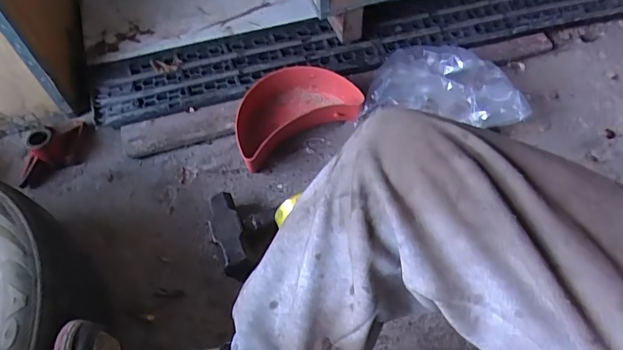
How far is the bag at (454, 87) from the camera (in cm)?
89.1
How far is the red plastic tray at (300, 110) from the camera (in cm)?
87.5
